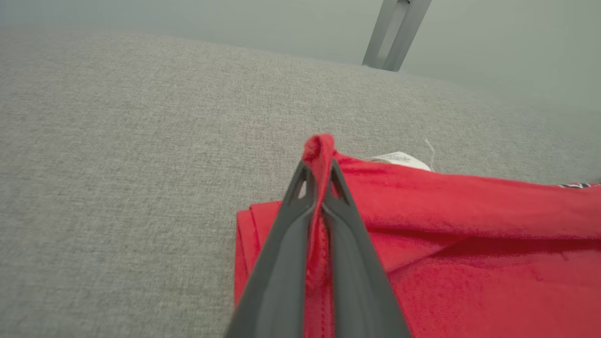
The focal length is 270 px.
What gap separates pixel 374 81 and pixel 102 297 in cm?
28.3

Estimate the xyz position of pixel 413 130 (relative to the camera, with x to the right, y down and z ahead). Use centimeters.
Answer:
(9.7, -3.3, 22.3)

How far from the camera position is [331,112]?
0.221 meters

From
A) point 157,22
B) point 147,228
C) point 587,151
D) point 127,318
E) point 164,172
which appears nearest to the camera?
point 127,318

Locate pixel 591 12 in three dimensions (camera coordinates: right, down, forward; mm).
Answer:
(672, -359, 525)

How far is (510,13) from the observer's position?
0.524 m

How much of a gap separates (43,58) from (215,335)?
0.266 metres

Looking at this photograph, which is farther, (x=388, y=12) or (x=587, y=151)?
(x=388, y=12)

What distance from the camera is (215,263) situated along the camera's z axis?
0.126 meters

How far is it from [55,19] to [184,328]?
64.7 centimetres

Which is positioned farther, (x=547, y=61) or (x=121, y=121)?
(x=547, y=61)

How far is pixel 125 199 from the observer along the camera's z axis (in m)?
0.139

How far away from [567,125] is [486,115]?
11.5 centimetres

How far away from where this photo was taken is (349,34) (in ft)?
1.797

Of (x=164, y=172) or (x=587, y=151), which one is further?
(x=587, y=151)

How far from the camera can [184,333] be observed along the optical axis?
107 mm

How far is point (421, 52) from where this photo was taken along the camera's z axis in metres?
0.588

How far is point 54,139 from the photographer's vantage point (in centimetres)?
15.8

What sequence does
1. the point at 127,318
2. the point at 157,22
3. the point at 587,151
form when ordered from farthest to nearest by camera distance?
1. the point at 157,22
2. the point at 587,151
3. the point at 127,318

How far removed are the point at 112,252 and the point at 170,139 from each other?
75 millimetres

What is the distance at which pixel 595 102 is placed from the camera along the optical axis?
73.6 cm

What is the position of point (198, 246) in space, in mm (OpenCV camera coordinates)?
(-48, 36, 129)

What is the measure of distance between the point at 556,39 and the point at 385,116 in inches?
27.24
